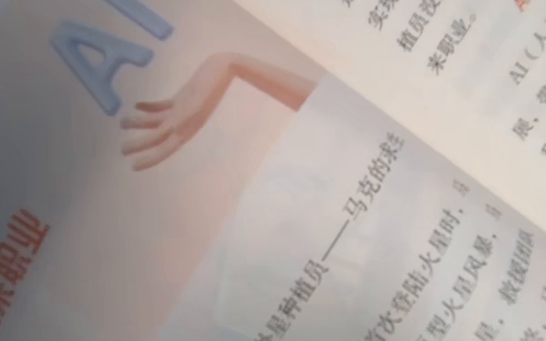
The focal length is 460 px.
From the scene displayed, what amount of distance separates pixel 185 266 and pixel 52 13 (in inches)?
2.00

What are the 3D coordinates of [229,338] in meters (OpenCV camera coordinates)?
(-0.008, 0.030, 0.093)

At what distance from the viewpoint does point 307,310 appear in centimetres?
9.0

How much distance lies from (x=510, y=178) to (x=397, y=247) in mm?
36

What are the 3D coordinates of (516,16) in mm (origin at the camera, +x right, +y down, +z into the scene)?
(55, -32, 96)

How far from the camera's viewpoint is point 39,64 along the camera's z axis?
95mm

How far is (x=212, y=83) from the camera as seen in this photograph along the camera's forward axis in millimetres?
92

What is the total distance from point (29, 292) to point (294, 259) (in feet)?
0.17

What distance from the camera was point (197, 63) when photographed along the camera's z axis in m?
0.09

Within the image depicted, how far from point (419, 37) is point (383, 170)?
31 millimetres

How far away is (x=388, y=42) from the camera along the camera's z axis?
3.97 inches

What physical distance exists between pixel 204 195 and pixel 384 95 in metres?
0.04

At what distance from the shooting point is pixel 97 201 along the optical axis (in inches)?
3.74

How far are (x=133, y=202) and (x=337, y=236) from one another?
3.9 centimetres

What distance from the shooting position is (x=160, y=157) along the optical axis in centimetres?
9.2

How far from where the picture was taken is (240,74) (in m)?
0.09

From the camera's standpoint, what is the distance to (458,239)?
8.9 cm

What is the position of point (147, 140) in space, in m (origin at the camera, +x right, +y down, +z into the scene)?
(-0.023, -0.005, 0.093)
